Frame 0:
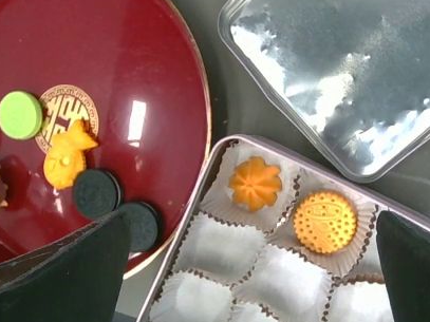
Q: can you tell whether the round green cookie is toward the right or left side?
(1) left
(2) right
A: (1) left
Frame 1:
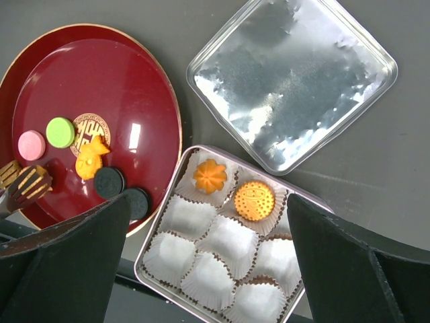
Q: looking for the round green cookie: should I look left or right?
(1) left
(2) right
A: (1) left
